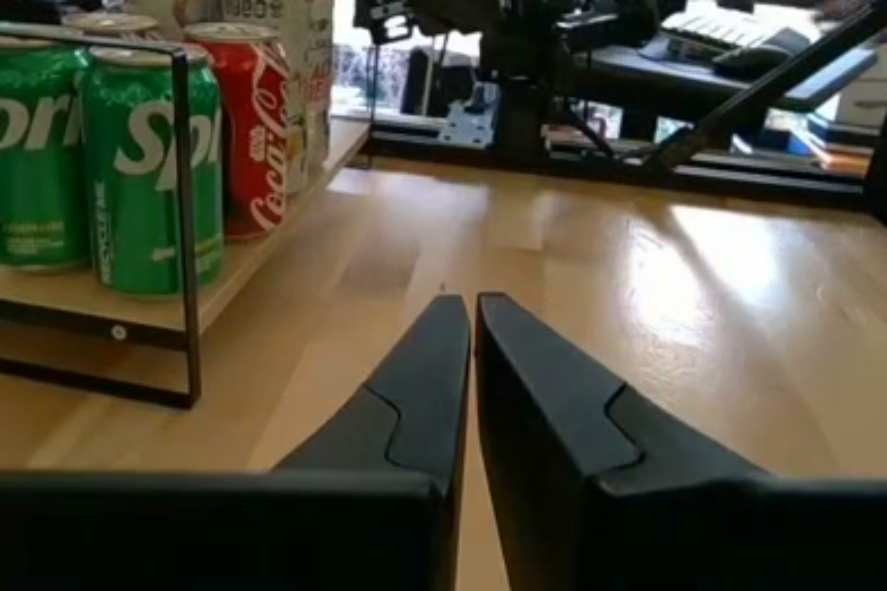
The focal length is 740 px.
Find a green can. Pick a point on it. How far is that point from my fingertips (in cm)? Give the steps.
Where the fingertips would meet: at (463, 323), depth ~ 11.0 cm
Green can: at (19, 78), depth ~ 34.6 cm
Forward = object depth - fingertip depth = 34.6 - 11.0 = 23.6 cm
Right of the fingertips ~ -18.9 cm
Down from the fingertips ~ -7.5 cm
Total distance = sqrt(forward**2 + right**2 + down**2) = sqrt(23.6**2 + (-18.9)**2 + (-7.5)**2) = 31.2 cm
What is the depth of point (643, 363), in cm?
43.4
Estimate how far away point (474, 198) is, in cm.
67.3
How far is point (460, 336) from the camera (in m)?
0.088
